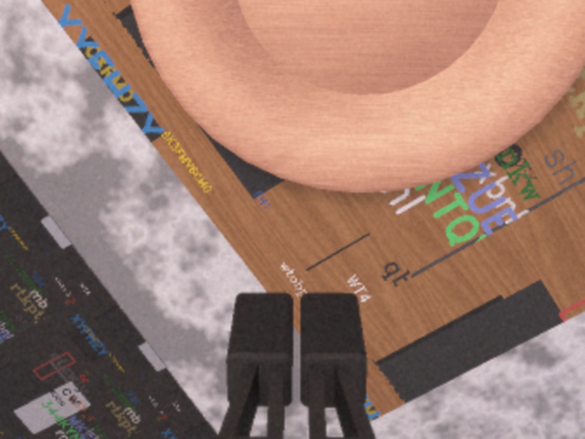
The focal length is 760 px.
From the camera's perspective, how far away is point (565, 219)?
435mm

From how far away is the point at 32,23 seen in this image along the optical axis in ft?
1.298

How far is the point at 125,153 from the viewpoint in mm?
425

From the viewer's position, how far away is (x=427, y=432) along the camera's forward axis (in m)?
0.501

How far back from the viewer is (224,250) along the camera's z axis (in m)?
0.449

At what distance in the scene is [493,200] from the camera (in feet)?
1.413

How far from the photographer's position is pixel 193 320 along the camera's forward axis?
0.469 metres

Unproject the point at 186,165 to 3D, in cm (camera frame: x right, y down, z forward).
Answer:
(-6.0, -3.0, 42.5)

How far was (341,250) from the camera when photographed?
446mm

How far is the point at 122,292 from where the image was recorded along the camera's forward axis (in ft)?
1.517

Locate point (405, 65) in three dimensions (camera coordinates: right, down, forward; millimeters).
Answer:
(59, -81, 395)
